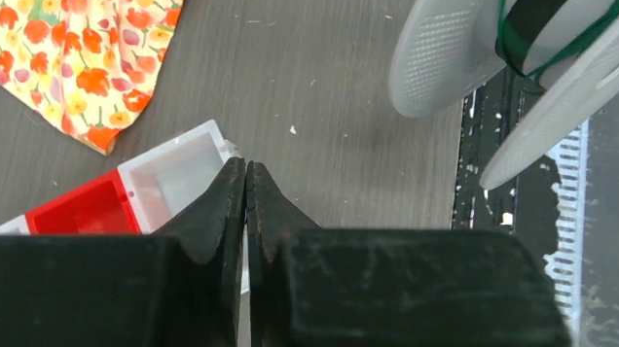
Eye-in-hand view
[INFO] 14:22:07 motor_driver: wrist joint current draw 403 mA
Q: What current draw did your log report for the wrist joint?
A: The log reported a current draw of 403 mA.
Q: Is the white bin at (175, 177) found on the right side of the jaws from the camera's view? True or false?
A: false
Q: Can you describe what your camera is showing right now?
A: I see a grey wood-grain surface with a patterned cloth, white and red open containers, two pale rounded pieces with a green strand at the upper right, and dark gripper parts along the bottom.
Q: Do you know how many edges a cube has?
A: 12 edges
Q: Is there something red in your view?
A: Yes, there is.
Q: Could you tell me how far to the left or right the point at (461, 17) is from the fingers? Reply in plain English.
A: That's 106 millimeters to the right.
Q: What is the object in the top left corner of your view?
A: It is a piece of cloth with a floral print.
